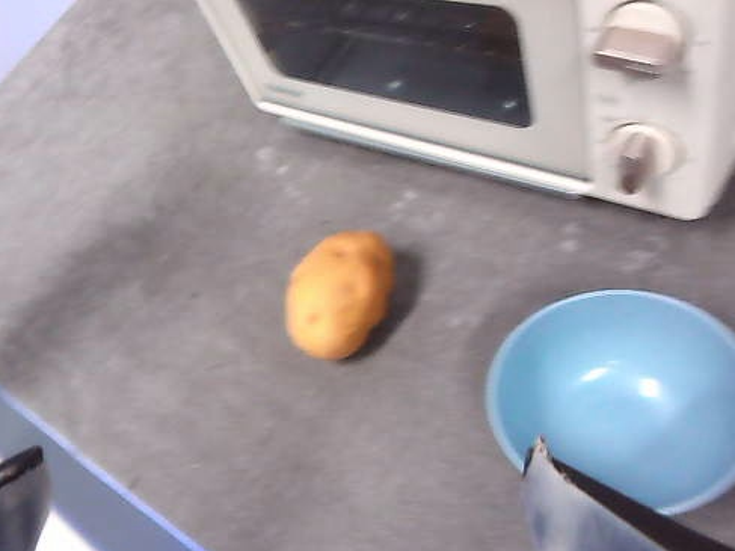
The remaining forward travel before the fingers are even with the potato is 303 mm.
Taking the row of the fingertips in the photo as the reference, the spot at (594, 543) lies below it.
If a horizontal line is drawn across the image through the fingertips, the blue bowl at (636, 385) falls above it.
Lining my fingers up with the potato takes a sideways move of 35 mm to the right.
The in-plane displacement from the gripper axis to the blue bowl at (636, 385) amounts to 193 mm to the right and 91 mm down.
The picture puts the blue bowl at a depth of 379 mm.
